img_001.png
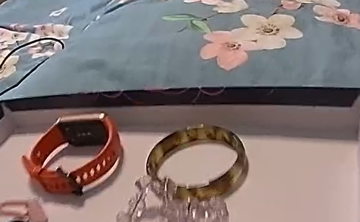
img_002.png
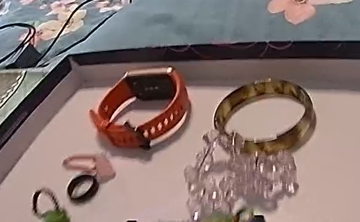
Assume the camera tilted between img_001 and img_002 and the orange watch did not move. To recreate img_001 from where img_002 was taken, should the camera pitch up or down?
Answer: Up.
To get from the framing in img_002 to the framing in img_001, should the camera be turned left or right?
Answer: Right.
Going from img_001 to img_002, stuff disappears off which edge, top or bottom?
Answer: Top.
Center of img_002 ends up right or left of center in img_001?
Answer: Left.
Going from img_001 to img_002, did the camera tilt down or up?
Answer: Down.
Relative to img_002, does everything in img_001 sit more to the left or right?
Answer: Left.
